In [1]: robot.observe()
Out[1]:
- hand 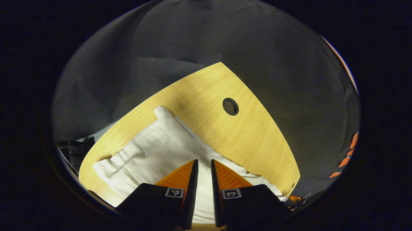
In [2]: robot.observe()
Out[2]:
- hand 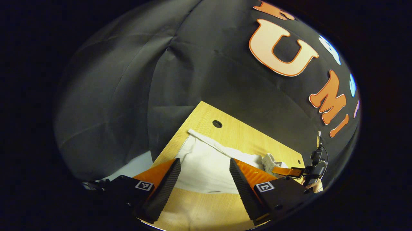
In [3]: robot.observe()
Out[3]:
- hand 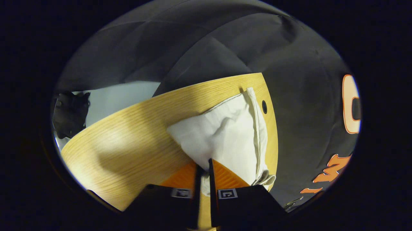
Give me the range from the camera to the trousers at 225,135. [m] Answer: ~0.151 m.
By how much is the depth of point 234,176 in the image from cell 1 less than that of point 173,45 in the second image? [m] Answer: 0.220 m.
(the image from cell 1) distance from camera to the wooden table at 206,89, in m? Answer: ~0.267 m.
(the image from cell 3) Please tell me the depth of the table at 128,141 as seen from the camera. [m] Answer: ~0.084 m.
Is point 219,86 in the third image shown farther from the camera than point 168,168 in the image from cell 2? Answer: Yes.
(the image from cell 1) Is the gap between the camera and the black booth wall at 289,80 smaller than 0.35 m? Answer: Yes.
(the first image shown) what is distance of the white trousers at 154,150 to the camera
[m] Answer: ~0.162 m.
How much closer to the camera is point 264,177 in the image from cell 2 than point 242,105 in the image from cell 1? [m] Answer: 0.225 m.
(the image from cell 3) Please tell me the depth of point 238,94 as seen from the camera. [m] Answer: ~0.208 m.
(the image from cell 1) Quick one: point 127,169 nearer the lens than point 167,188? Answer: No.
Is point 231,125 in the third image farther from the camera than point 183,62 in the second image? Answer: No.
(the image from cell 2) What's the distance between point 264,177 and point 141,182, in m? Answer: ~0.126 m.
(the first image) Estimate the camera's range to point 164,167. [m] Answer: ~0.157 m.
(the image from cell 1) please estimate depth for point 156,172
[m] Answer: ~0.146 m.
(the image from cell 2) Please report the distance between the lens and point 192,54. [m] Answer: ~0.345 m.
